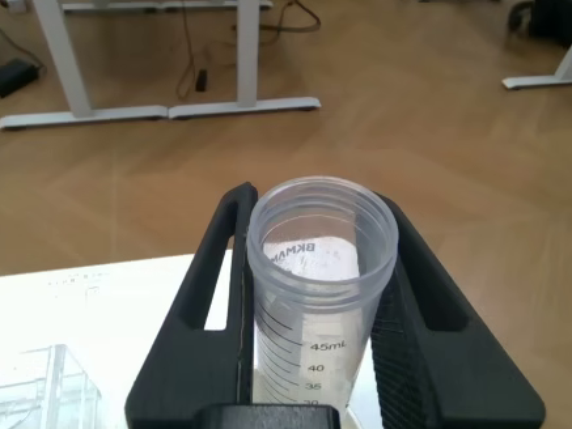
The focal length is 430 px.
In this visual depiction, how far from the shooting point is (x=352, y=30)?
2.213 m

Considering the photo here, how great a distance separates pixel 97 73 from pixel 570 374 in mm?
1930

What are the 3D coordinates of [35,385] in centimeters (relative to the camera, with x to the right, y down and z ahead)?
(-13.7, 9.4, 22.6)

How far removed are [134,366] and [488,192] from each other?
1.453 m

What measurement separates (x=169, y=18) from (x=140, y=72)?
1.704 feet

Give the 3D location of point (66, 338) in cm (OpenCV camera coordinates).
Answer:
(-14.8, 8.3, 27.9)

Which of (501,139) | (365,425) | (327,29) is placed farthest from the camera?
(327,29)

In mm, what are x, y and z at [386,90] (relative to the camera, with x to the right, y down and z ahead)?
(435, -534, 1855)

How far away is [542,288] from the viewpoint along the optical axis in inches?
48.01

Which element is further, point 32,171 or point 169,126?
point 169,126

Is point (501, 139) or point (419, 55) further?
point (419, 55)

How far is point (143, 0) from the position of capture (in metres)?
2.266

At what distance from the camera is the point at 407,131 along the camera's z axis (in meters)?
1.671

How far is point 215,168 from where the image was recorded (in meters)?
1.442

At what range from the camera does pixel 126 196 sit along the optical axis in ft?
4.333

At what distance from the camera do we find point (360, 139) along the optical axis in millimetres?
1614

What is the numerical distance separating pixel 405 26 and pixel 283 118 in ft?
3.623

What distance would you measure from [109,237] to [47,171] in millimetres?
371

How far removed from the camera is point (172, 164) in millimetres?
1435

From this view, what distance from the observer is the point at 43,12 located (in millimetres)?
1242

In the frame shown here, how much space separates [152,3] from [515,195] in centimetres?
197.6

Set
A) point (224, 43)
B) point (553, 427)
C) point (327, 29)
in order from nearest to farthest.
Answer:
point (553, 427)
point (224, 43)
point (327, 29)

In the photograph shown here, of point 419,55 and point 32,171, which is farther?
point 419,55
